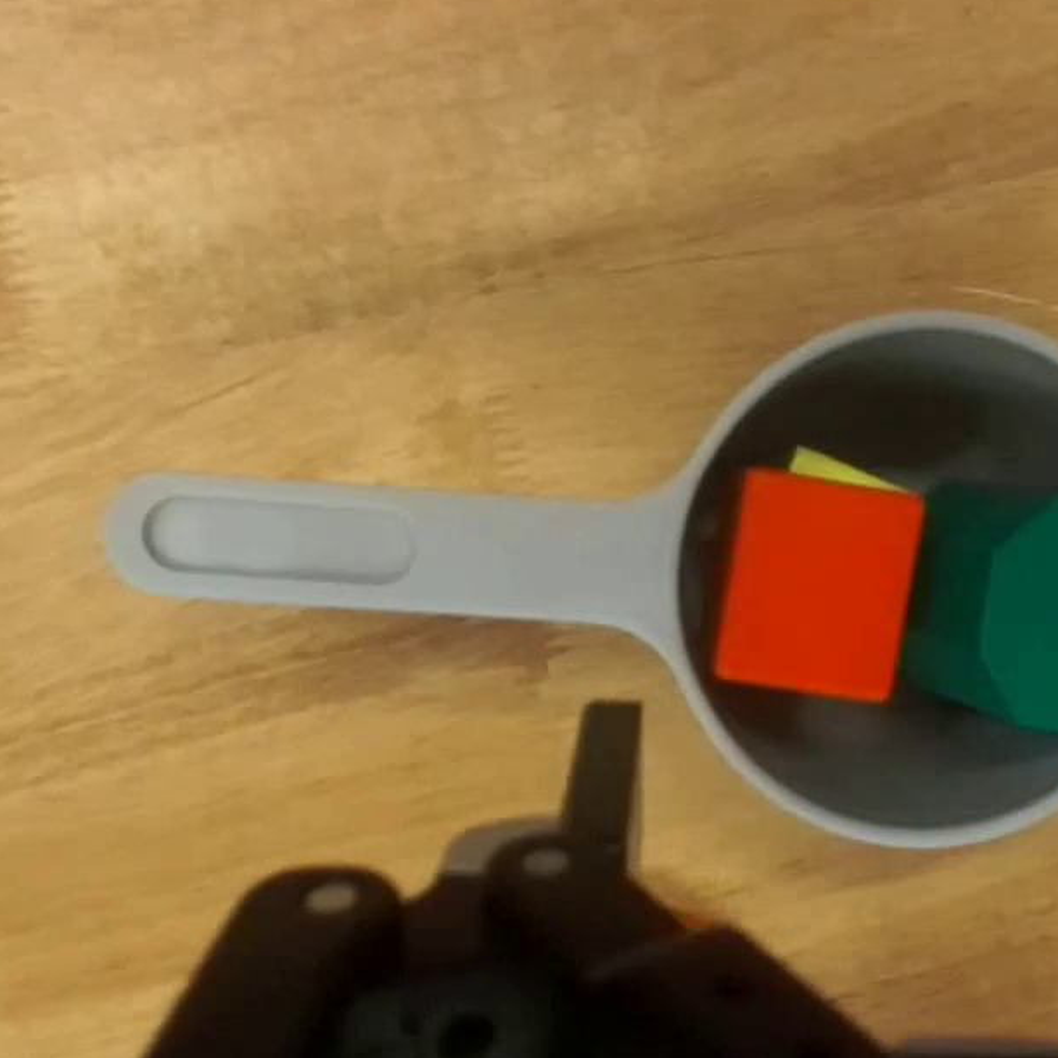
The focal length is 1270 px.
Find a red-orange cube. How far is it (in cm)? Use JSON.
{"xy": [813, 607], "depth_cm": 20.1}
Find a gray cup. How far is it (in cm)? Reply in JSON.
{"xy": [936, 396], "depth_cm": 23.9}
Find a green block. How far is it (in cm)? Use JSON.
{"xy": [1051, 590], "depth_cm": 18.8}
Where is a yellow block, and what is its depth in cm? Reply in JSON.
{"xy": [813, 465], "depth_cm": 20.7}
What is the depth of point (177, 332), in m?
0.243
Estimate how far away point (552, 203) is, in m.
0.249
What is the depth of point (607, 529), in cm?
19.6
